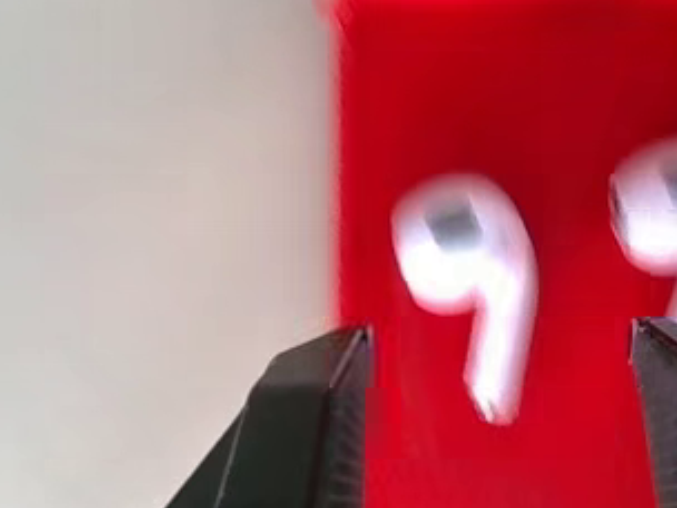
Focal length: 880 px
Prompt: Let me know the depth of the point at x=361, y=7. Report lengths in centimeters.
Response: 14.1

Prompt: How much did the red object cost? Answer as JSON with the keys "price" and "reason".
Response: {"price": null, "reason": "The photo can't tell what it cost."}

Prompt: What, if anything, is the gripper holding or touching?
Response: The gripper doesn't appear to be holding anything, though whether it touches the surface below is unclear.

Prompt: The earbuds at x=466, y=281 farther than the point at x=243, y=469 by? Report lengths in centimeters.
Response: 6.0

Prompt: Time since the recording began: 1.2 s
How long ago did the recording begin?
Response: 1.2 s ago

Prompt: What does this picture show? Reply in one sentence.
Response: A blurry close-up shows a red surface with white, earbud-like shapes on it beside a pale, plain area, with dark gripper fingers at the bottom edge.

